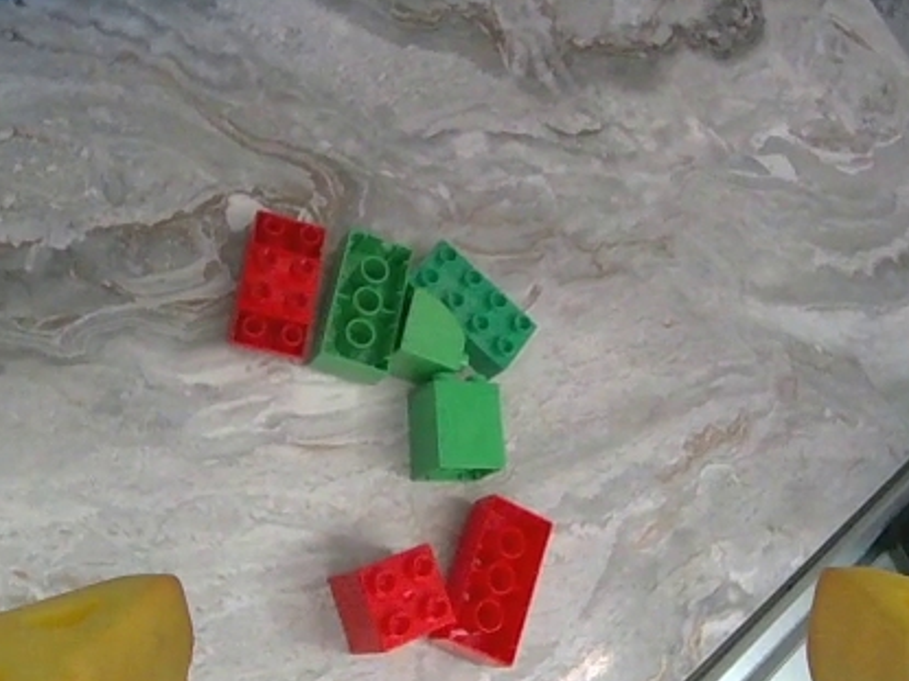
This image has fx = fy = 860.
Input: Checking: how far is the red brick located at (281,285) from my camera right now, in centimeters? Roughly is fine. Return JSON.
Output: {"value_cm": 37}
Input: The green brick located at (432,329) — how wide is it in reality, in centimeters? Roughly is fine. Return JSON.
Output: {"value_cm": 3}
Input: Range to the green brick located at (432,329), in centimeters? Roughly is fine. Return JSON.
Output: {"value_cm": 38}
